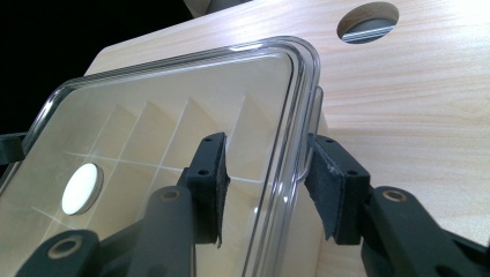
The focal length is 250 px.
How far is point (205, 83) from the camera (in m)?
0.181
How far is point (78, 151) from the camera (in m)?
0.267
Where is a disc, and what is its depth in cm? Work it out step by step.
Location: (81, 187)
Endpoints: (69, 215), (95, 164)
Size in the image = √((95 - 69)² + (215 - 164)²) = 57 px
Physical size ≈ 3.6 cm
Depth = focal length · physical size / size in the image = 250 · 3.6 / 57 = 15.8 cm
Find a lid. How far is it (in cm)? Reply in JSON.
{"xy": [173, 98], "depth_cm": 21.0}
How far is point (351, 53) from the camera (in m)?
0.212
